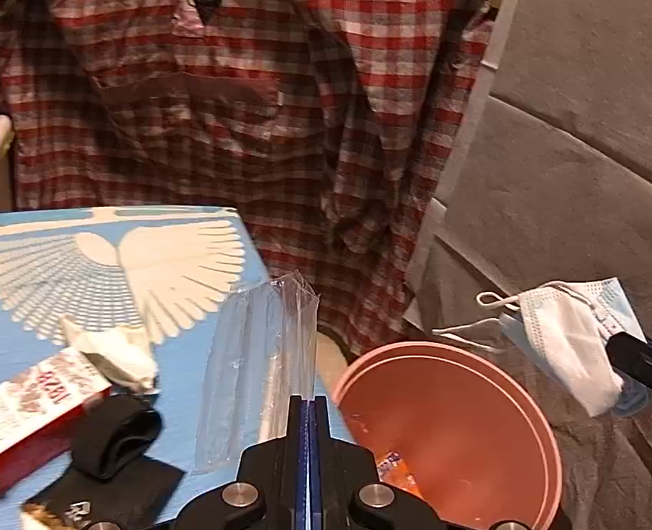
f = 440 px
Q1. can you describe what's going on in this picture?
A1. a gripper is reaching over a blue surface with a clear plastic sleeve, a box, a black cloth item and something crumpled and whitish on it. to the right, face masks are held by a dark tip near a reddish bin with an orange wrapper inside. someone in a red plaid shirt is across from the camera.

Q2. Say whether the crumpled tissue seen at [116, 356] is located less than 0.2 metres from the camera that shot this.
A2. no

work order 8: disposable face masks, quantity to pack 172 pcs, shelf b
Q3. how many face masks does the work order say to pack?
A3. 172 pcs

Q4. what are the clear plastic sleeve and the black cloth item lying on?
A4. a blue surface with a pale wing design

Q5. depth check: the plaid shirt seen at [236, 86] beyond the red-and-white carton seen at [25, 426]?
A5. yes

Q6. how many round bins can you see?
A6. there's just one round bin.

